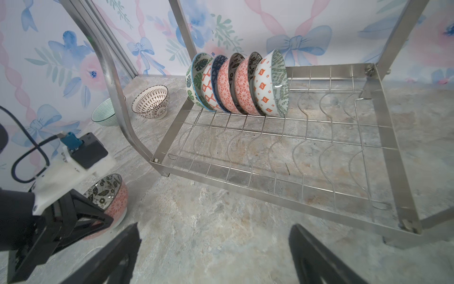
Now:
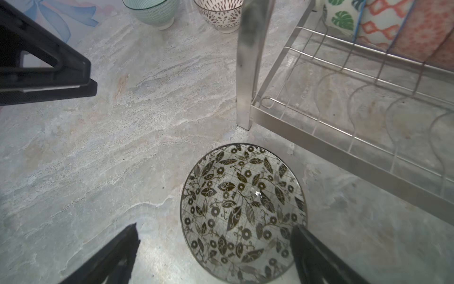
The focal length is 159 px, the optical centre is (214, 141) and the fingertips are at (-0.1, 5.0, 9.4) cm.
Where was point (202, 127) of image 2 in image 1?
[140, 182]
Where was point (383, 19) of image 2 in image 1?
[208, 92]
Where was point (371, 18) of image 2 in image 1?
[204, 93]
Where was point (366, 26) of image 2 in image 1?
[206, 98]
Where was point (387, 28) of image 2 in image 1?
[211, 96]
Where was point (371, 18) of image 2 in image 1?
[205, 93]
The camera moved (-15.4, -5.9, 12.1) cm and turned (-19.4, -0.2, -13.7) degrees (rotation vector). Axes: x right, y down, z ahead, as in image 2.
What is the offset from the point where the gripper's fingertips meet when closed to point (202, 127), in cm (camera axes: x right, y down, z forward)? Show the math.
Same point in image 1: (140, 182)
Lens distortion: small
Corrected for the turn = (140, 182) rotated by (19.4, 0.2, 13.7) degrees = (140, 109)
Parallax in x = 140 - 202 = -62 px
Pixels from centre = 140 - 214 = -74 px
Depth = (focal length * move right - pixels from centre * move ahead) / parallax = (159 * (-15.4) - (-74) * 12.1) / (-62) = (-2448.6 - (-895.4)) / (-62) = -1553.2 / (-62) = 25.1 cm
Right of the camera = (x - centre x) * depth / focal length = (202 - 214) * 25.1 / 159 = -1.9 cm
Down from the camera = (y - centre y) * depth / focal length = (127 - 141) * 25.1 / 159 = -2.2 cm
From the fingertips = (right, down, depth) - fingertips = (-1.9, -2.2, 25.1) - (-0.1, 5.0, 9.4) = (-1.8, -7.2, 15.7) cm
If I closed now, would that point be between the fingertips? no
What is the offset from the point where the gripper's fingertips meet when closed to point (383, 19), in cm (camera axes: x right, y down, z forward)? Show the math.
Same point in image 1: (208, 92)
Lens distortion: small
Corrected for the turn = (208, 92) rotated by (19.4, 0.2, 13.7) degrees = (229, 24)
Parallax in x = 229 - 383 = -154 px
Pixels from centre = 229 - 214 = 15 px
Depth = (focal length * move right - pixels from centre * move ahead) / parallax = (159 * (-15.4) - 15 * 12.1) / (-154) = (-2448.6 - 181.5) / (-154) = -2630.1 / (-154) = 17.1 cm
Right of the camera ≈ 18.2 cm
Down from the camera ≈ -12.3 cm
From the fingertips = (right, down, depth) - fingertips = (18.2, -12.3, 17.1) - (-0.1, 5.0, 9.4) = (18.3, -17.3, 7.7) cm
If I closed now, would that point be between the fingertips? no
